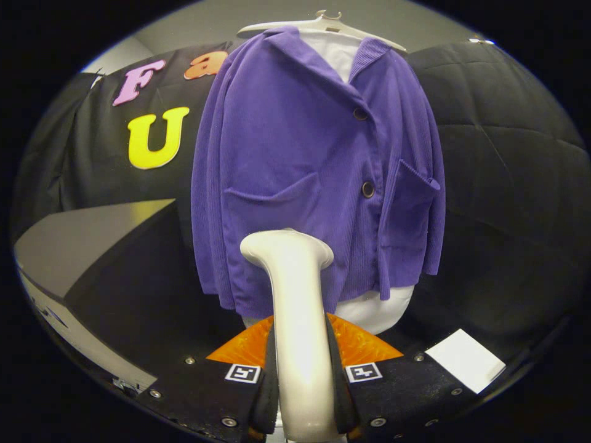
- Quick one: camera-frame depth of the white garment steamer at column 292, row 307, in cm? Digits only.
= 11.7
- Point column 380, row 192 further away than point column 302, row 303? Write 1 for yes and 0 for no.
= 1
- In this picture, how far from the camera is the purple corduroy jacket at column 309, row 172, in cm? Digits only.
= 27.0
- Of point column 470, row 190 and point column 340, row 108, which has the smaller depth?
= point column 340, row 108
